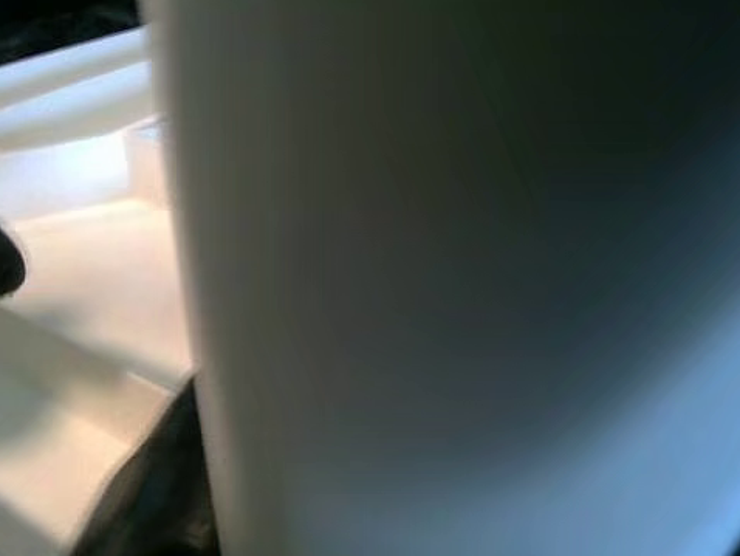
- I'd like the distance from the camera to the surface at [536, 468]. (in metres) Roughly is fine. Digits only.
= 0.06
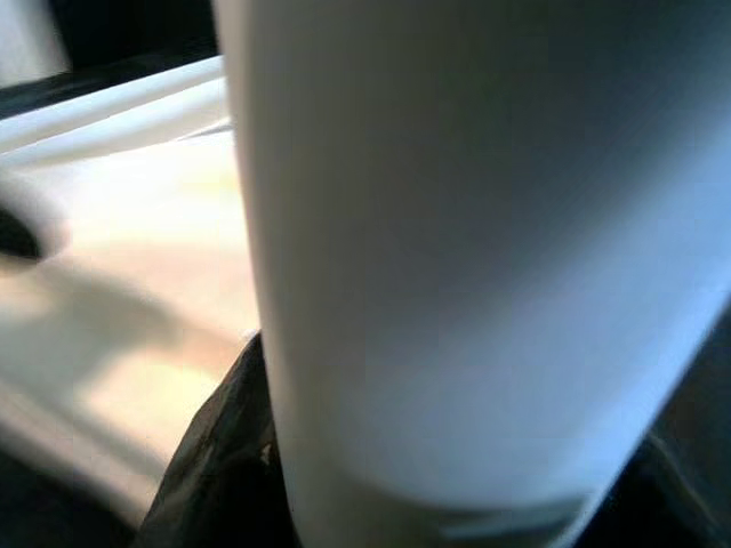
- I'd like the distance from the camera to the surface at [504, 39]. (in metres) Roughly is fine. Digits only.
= 0.04
